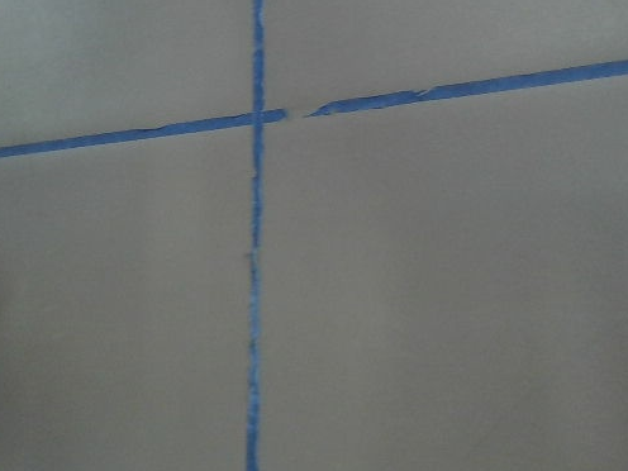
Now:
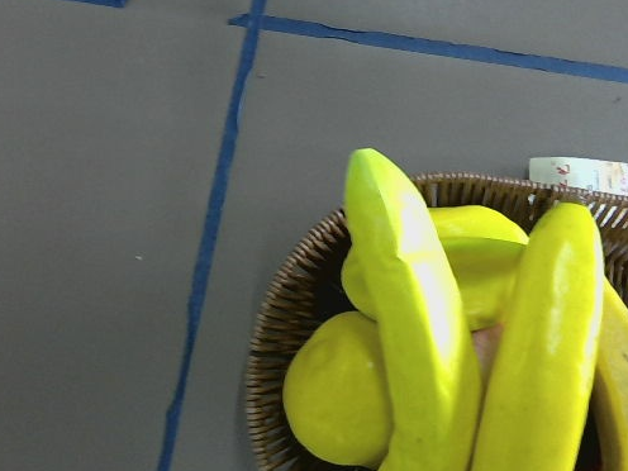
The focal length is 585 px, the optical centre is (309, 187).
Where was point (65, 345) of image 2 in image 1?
out of view
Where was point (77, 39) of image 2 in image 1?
out of view
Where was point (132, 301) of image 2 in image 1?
out of view
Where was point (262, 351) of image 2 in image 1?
out of view
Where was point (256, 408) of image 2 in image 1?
out of view
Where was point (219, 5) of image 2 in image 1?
out of view
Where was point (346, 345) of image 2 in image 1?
out of view
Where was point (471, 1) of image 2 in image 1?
out of view
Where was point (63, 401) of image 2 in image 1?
out of view
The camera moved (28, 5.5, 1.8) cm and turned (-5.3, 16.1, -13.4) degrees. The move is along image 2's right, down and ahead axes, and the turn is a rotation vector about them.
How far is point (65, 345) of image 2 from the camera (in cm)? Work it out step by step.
In image 1: out of view, so can't triangulate
Depth ≈ 36.9 cm
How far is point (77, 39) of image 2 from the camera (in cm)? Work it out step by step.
In image 1: out of view, so can't triangulate
Depth ≈ 39.6 cm
